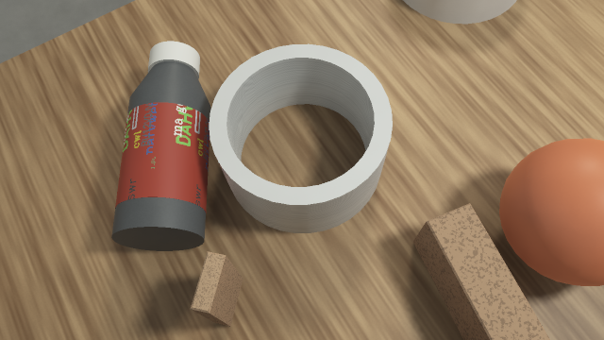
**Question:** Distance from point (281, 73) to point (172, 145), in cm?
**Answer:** 7.4

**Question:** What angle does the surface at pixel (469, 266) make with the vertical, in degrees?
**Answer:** 90

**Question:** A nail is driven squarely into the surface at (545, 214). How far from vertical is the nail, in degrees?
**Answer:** 50

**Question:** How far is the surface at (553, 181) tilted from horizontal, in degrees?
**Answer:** 38

